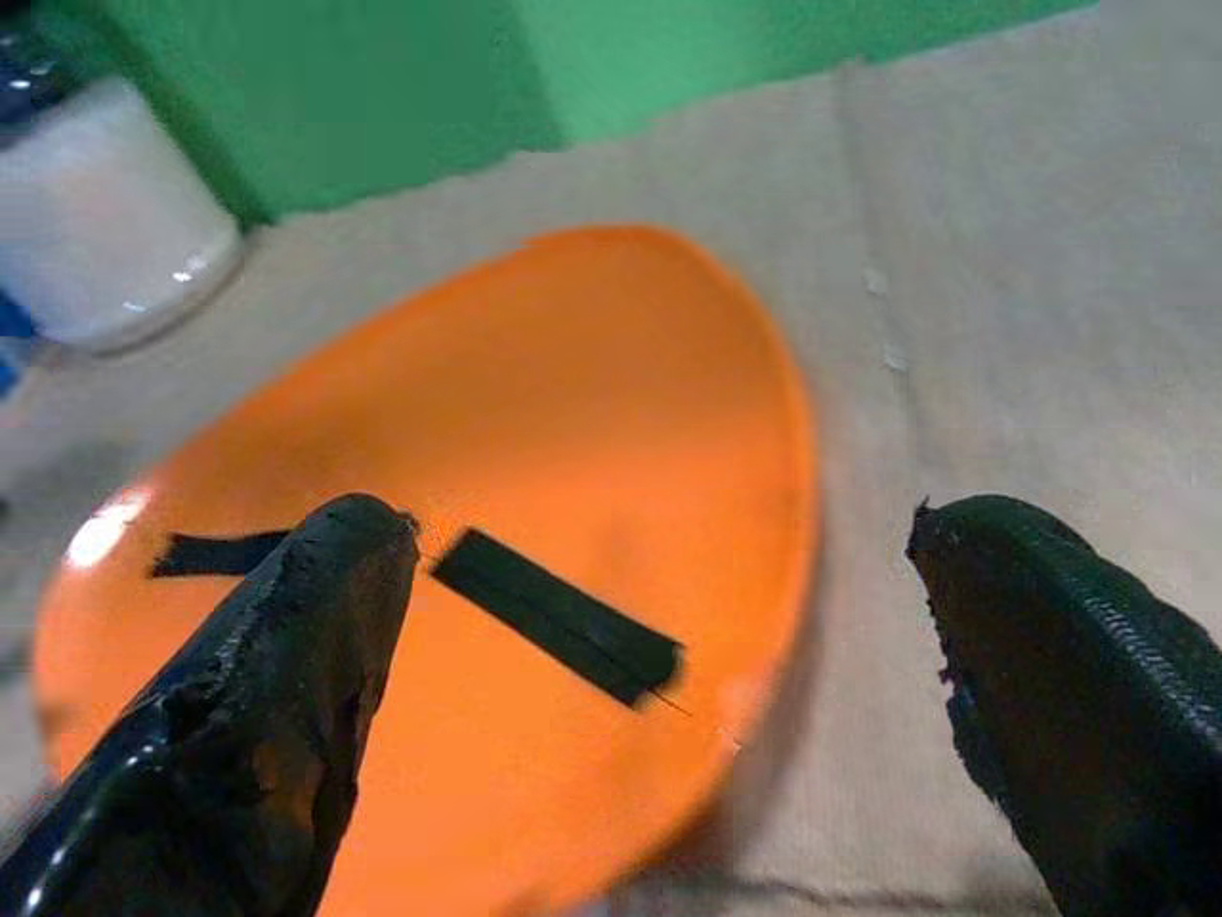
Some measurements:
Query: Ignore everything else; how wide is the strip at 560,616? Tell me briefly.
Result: Somewhere near 17 mm.
